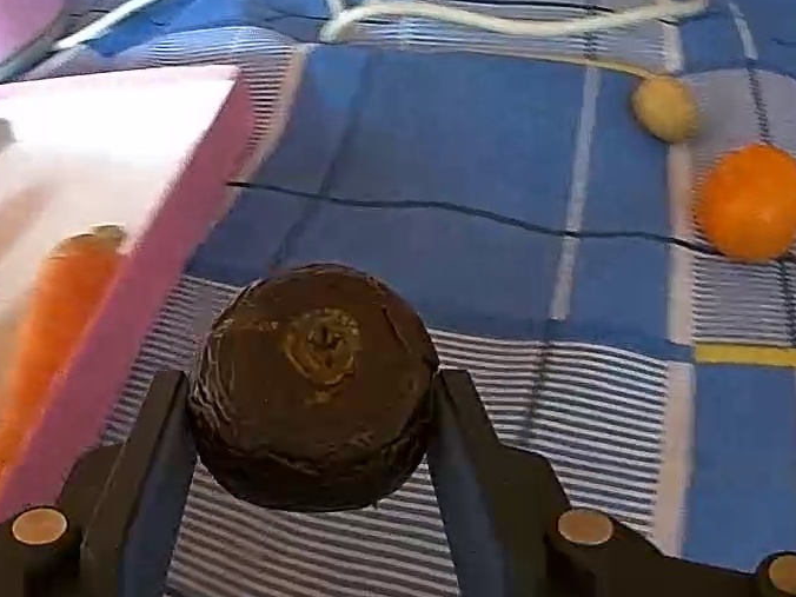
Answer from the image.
**Question:** Asked which side of the dark brown wrinkled round fruit near (312,384) the small pale round fruit near (662,107) is on, which answer would be a lie, right or left?
**Answer:** left

**Question:** Which side of the dark brown wrinkled round fruit near (312,384) is the midpoint between the dark brown wrinkled round fruit near (312,384) and the small pale round fruit near (662,107), left or right?
**Answer:** right

